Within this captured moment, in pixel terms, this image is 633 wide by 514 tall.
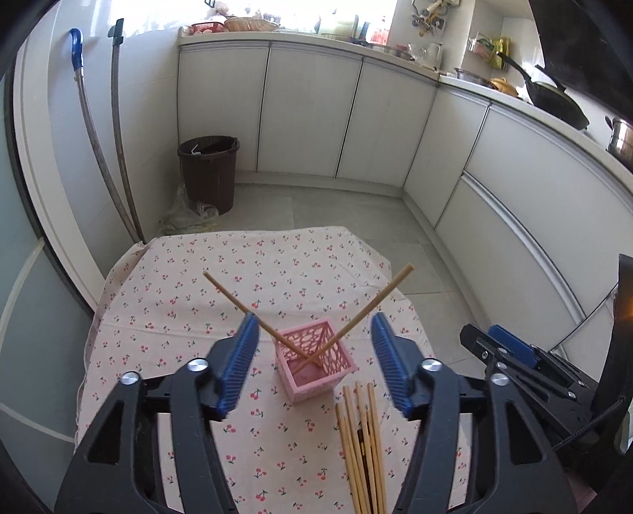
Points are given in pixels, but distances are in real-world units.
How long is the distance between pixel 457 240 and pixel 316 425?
878 millimetres

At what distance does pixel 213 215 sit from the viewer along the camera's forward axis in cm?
87.1

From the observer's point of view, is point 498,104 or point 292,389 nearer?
point 292,389

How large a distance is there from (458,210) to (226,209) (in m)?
0.973

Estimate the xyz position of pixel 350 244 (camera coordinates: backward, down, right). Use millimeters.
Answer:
(-553, -32, 77)

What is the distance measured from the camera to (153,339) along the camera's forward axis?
315 mm

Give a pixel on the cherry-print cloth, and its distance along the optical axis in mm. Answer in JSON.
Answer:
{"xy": [198, 301], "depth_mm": 380}

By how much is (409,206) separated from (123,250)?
134.7 centimetres

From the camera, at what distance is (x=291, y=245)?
51.8 centimetres

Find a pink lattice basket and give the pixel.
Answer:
(317,362)

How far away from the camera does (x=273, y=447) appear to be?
24.5 centimetres

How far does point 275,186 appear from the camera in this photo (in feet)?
3.957

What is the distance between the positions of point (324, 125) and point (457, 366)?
3.626 feet

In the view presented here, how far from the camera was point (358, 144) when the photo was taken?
1.082 meters

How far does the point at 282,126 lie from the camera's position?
97.4 centimetres

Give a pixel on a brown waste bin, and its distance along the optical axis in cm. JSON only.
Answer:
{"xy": [210, 171], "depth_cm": 80.0}

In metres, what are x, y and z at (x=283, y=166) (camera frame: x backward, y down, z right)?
(-1.127, -0.450, -0.162)

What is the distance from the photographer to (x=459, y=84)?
0.701 meters

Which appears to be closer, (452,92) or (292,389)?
(292,389)
